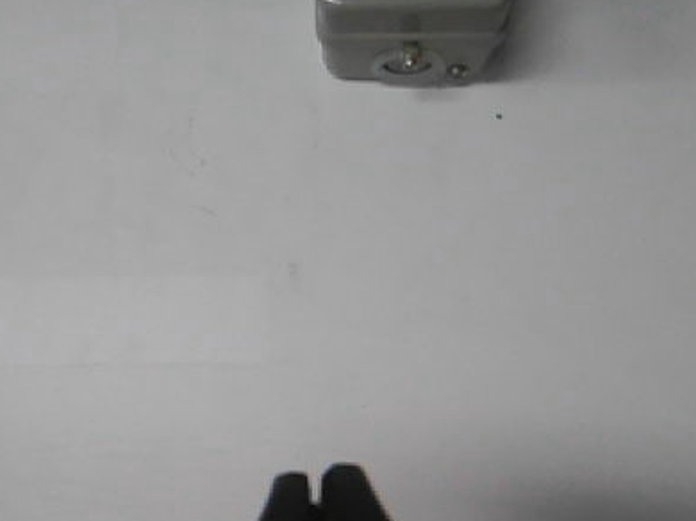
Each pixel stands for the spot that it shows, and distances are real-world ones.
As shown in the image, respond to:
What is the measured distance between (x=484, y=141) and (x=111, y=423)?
15.6cm

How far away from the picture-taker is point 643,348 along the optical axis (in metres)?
0.285

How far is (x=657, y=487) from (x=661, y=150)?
0.362 feet

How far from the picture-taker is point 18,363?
0.941 ft

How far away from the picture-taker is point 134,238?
0.297m

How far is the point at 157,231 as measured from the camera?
11.72 inches

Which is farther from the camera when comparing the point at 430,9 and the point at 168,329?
the point at 168,329

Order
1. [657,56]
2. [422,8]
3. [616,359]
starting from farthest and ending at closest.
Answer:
[657,56]
[616,359]
[422,8]

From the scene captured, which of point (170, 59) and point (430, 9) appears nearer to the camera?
point (430, 9)

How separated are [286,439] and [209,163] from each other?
9.8 cm

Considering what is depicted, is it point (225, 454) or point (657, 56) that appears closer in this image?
point (225, 454)

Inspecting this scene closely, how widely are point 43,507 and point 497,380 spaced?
15.1cm

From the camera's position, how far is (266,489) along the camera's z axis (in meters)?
0.278

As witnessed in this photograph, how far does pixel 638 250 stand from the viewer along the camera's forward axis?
0.293 meters

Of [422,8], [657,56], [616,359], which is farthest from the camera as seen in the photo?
[657,56]

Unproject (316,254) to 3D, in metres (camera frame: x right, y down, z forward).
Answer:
(-0.011, -0.002, 0.295)

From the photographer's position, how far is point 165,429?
11.10 inches

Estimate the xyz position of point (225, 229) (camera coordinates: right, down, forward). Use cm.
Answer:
(-4.2, -1.1, 29.8)

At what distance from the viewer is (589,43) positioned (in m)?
0.311

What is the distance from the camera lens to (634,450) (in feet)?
0.909

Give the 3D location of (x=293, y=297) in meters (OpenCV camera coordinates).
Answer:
(-0.018, 0.012, 0.292)

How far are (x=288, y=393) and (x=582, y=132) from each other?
13.2cm

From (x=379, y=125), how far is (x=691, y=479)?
0.151 m
